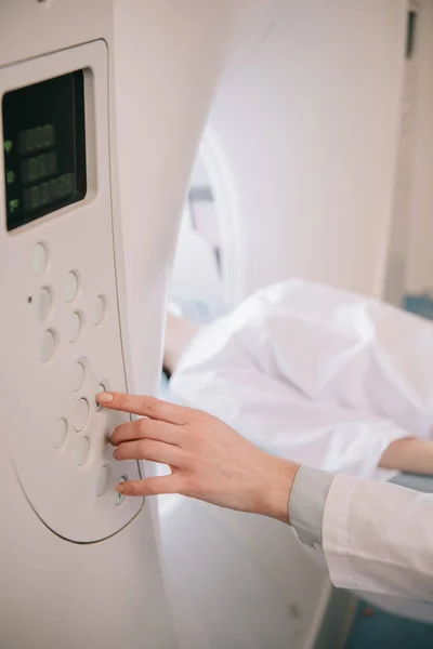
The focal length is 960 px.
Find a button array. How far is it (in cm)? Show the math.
Pixel: (77, 368)
Edges: (44, 244), (99, 495)
Size in pixels = √((99 - 44)² + (495 - 244)²) = 257 px
Physical size ≈ 23.0 cm
Depth = focal length · physical size / size in pixels = 960 · 23.0 / 257 = 85.9 cm
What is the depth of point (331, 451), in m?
1.256
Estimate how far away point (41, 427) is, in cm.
82.7
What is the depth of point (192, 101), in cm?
96.8
